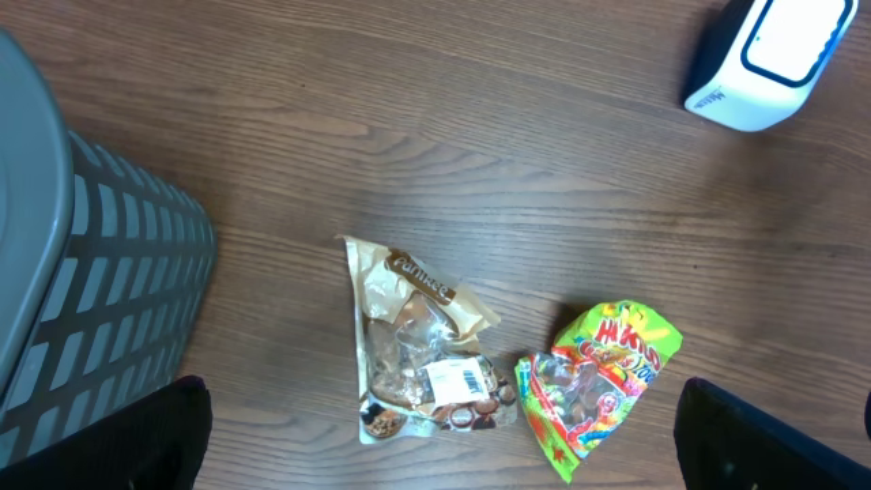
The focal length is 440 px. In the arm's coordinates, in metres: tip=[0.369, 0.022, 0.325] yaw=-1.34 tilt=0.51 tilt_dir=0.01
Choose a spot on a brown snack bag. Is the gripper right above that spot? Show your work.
Brown snack bag: pixel (410, 342)
Going straight down, the gripper lands at: (395, 296)
Error right in the image ≈ 0.013 m
Error up in the image ≈ -0.039 m
Image right, in the arm's axes = (cos(yaw), sin(yaw)) = (cos(-1.34), sin(-1.34)) = (0.229, -0.973)
Image up, in the arm's axes = (-sin(yaw), cos(yaw)) = (0.973, 0.229)
Move = error right · image right + error up · image up = 0.013 · (0.229, -0.973) + (-0.039) · (0.973, 0.229) = (-0.035, -0.022) m
New position = tip + move = (0.369, 0.022) + (-0.035, -0.022) = (0.334, 0.000) m
Length of the move = √((-0.035)² + (-0.022)²) = 0.041 m
Lined up (within 0.02 m)? 0.041 ≥ 0.02, so no
